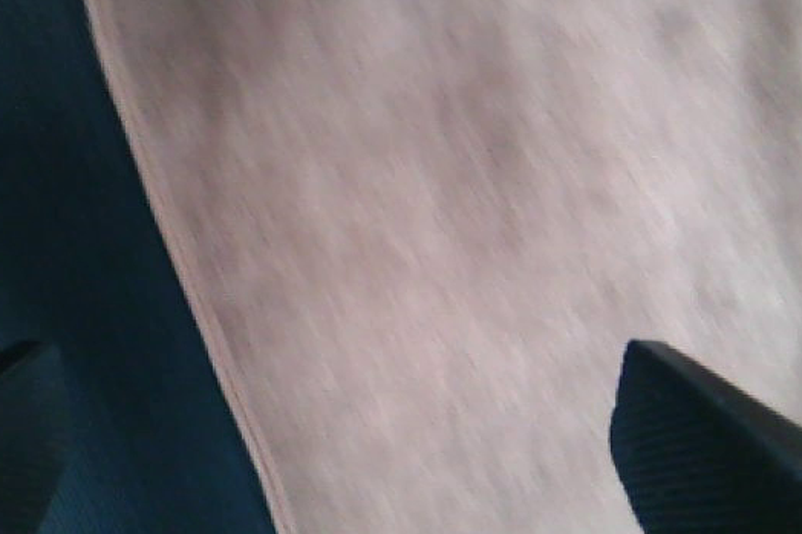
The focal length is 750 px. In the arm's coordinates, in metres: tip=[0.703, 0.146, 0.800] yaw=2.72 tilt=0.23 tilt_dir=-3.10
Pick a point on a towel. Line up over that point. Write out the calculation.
Towel: at (467, 201)
Going straight down, the gripper lands at: (282, 259)
Offset right in the picture ≈ 0.047 m
Offset up in the picture ≈ 0.013 m
Picture right, in the arm's axes = (cos(yaw), sin(yaw)) = (cos(2.72), sin(2.72)) = (-0.912, 0.409)
Picture up, in the arm's axes = (-sin(yaw), cos(yaw)) = (-0.409, -0.912)
Move = offset right × picture right + offset up × picture up = 0.047 × (-0.912, 0.409) + 0.013 × (-0.409, -0.912) = (-0.048, 0.007) m
New position = tip + move = (0.703, 0.146) + (-0.048, 0.007) = (0.655, 0.153) m
Length of the move = √((-0.048)² + 0.007²) = 0.049 m
Already lined up (within 0.02 m)? 0.049 ≥ 0.02, so no
